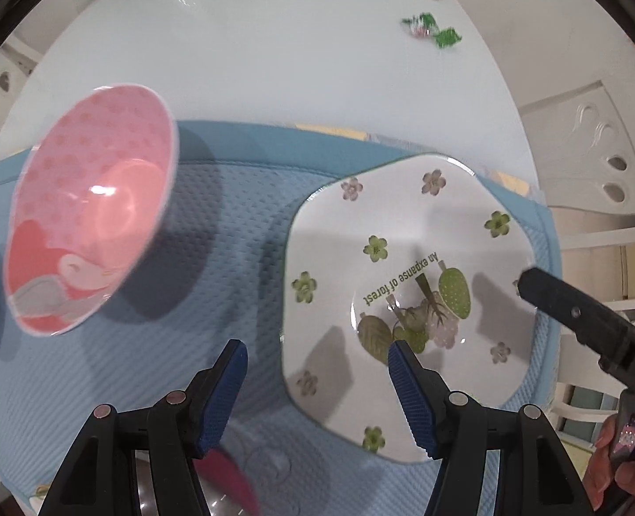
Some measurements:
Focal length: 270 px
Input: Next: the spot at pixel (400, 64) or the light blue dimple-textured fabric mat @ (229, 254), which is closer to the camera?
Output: The light blue dimple-textured fabric mat @ (229, 254).
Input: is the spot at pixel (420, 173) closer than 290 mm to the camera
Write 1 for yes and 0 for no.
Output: 1
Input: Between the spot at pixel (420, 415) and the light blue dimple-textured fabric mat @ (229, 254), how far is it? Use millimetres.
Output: Roughly 138 mm.
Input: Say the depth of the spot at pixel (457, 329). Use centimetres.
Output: Roughly 16.5 cm.
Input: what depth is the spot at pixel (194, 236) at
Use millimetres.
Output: Roughly 162 mm.
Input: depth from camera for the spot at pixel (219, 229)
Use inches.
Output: Roughly 6.6 in.
